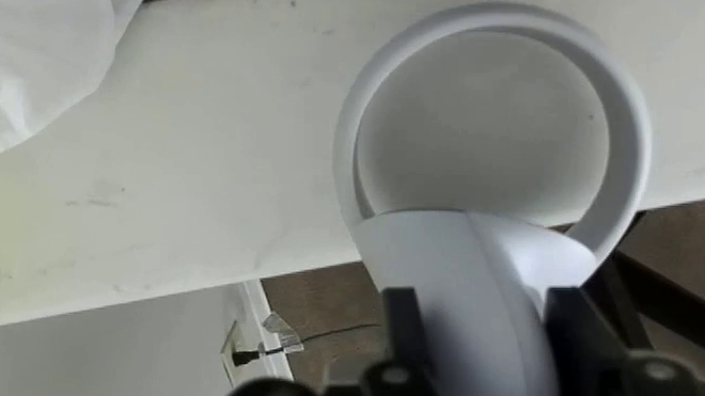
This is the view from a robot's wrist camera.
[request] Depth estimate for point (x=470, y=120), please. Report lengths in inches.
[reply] 9.9 inches
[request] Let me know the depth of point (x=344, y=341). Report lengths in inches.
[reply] 64.0 inches
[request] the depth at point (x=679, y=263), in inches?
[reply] 57.1 inches
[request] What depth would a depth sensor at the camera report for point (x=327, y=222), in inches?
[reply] 10.5 inches
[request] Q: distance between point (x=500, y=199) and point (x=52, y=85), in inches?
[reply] 5.8 inches
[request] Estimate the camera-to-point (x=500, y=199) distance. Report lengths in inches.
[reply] 10.3 inches
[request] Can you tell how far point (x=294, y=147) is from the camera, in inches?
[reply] 10.1 inches
